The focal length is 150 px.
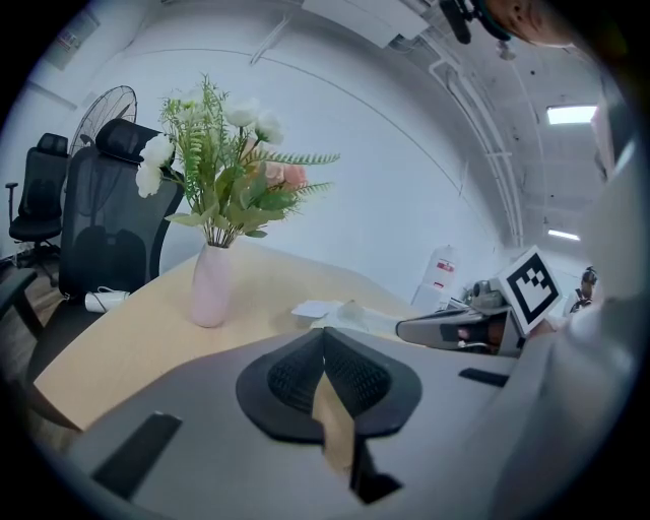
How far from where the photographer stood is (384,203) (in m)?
1.23

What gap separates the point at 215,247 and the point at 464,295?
3366 mm

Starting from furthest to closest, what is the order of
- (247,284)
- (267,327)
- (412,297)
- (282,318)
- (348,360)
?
(412,297) → (247,284) → (282,318) → (267,327) → (348,360)

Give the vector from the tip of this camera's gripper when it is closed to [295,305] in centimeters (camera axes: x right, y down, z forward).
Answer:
(-8.2, 6.9, 26.7)

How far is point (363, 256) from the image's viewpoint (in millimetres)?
1256

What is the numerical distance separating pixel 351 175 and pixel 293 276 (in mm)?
916

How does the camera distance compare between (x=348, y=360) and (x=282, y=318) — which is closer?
(x=348, y=360)

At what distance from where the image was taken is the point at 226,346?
179 millimetres

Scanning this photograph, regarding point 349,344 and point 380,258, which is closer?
point 349,344

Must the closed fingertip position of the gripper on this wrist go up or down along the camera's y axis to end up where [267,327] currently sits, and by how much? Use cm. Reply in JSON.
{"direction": "down", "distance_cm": 7.6}

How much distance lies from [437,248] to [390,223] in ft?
2.73

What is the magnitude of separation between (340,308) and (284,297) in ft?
0.65

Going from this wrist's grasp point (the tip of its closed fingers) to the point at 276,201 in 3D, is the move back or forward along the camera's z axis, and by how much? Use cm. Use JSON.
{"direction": "forward", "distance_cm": 9.0}

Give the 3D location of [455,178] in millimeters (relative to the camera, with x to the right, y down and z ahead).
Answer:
(1751, -1054, 1537)

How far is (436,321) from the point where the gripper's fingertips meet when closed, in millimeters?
125

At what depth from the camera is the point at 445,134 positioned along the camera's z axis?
4.407 feet

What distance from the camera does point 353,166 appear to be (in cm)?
106.5

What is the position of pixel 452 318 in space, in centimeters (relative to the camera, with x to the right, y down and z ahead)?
(14.2, 6.8, 13.4)

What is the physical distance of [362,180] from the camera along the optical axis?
3.646ft

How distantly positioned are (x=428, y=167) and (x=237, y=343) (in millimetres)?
2020

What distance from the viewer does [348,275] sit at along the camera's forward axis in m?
1.00

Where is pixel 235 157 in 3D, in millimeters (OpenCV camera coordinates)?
(-96, -108, 136)

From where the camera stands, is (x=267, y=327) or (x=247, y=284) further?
(x=247, y=284)

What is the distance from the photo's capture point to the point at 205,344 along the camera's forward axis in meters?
0.16

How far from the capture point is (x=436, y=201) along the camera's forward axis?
1463 mm

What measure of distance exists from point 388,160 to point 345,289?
1.20 meters

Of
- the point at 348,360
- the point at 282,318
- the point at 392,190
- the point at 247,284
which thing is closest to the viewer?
the point at 348,360
